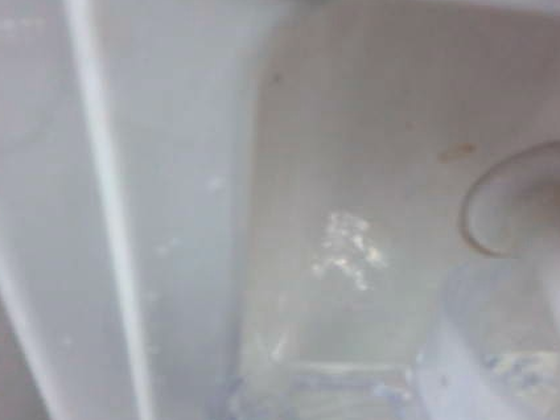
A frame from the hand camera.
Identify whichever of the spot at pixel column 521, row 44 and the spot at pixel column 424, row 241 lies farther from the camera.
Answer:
The spot at pixel column 424, row 241.
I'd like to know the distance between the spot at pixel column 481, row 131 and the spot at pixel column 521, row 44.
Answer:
18 mm.
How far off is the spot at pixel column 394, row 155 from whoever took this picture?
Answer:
123 mm.
